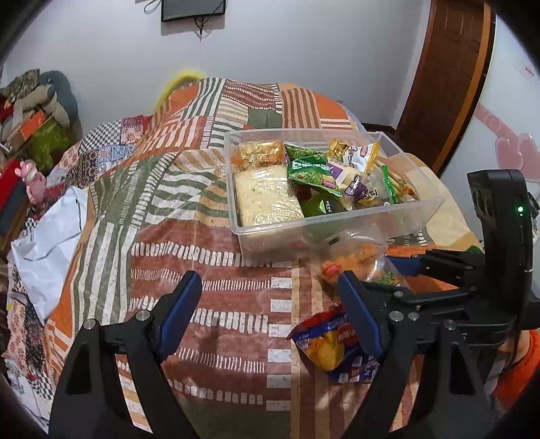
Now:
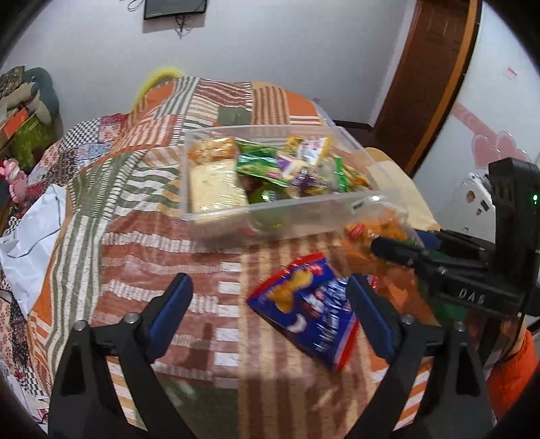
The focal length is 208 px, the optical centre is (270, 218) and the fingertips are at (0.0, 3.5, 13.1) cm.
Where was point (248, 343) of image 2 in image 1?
[301, 364]
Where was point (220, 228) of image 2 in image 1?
[274, 241]
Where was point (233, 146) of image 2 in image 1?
[280, 150]
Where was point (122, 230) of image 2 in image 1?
[154, 240]
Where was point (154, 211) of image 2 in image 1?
[190, 219]
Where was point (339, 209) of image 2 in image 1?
[390, 221]
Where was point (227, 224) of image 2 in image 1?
[282, 237]
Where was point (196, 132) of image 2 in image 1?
[231, 134]
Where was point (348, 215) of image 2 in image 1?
[397, 227]
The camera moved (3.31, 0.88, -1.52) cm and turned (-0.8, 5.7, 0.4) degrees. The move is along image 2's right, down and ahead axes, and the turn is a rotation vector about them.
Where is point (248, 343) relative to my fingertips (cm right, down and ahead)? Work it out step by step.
Match in image 1: (301, 364)
Lens distortion: too large to triangulate
Estimated depth ≈ 16.3 cm
Right of the camera ≈ -2.0 cm
Down from the camera ≈ 11.4 cm
Offset = (right, down, depth) - fingertips = (-2.0, 11.4, 16.3) - (0.0, 3.5, 13.1) = (-2.0, 7.9, 3.2) cm
Between the fingers? no
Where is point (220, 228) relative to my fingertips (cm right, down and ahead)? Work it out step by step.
Match in image 1: (274, 241)
Lens distortion: small
With the camera's turn undone = (274, 241) rotated by (0.8, -5.7, -0.4) degrees = (253, 238)
Parallax in x = 253 - 220 = 33 px
Pixels from centre = 253 - 270 = -17 px
Depth = (focal length · move right - pixels from centre · move ahead) / parallax = (208 · 3.31 - (-17) · (-1.52)) / 33 = (688.48 - 25.84) / 33 = 662.64 / 33 = 20.1 cm
Right of the camera = (x - centre x) · depth / focal length = (220 - 270) · 20.1 / 208 = -4.8 cm
Down from the camera = (y - centre y) · depth / focal length = (228 - 218) · 20.1 / 208 = 1.0 cm
Offset = (right, down, depth) - fingertips = (-4.8, 1.0, 20.1) - (0.0, 3.5, 13.1) = (-4.8, -2.5, 7.0) cm
Between the fingers? no
